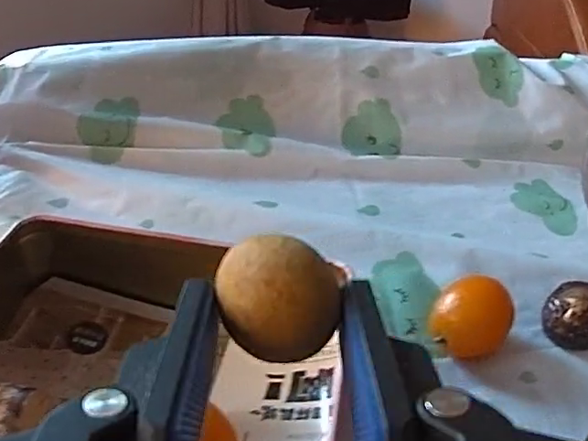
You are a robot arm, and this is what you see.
- Judging from the image, how far is the dark round fruit located at (579, 308) from the small tan round fruit located at (280, 296)? Answer in a sentence.
- They're about 7.3 inches apart.
- Width of the small tan round fruit located at (280, 296) please. Tell me briefly.
- About 1.0 inches across.
- Farther one, the orange fruit located at (473, 313) or the small tan round fruit located at (280, 296)? Tell me briefly.
- The orange fruit.
